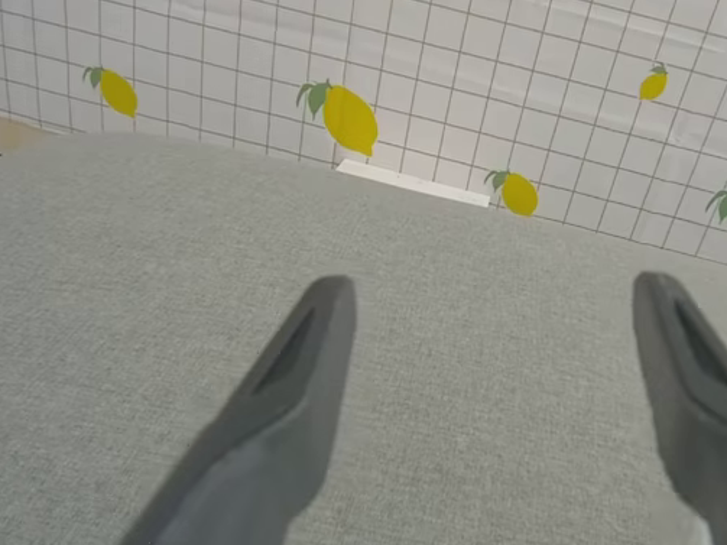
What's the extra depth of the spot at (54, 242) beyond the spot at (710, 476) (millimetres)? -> 300
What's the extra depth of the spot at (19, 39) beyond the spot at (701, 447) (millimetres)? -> 972
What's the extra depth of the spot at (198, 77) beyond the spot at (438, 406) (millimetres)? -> 721
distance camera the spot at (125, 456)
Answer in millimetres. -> 263
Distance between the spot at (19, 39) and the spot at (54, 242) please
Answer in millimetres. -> 811
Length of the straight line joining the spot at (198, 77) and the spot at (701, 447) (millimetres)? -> 1013
